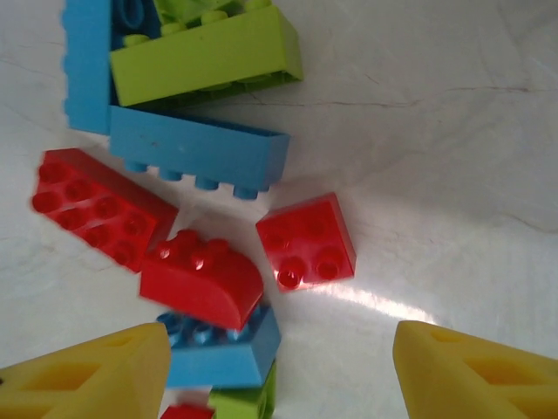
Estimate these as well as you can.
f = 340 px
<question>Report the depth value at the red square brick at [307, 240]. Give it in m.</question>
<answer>0.133 meters</answer>
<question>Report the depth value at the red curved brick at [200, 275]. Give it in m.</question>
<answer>0.136 meters</answer>
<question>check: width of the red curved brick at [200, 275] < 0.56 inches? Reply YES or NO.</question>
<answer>NO</answer>
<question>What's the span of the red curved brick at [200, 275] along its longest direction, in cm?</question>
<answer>5.3 centimeters</answer>
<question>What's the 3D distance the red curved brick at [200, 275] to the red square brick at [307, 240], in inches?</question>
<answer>1.7 inches</answer>
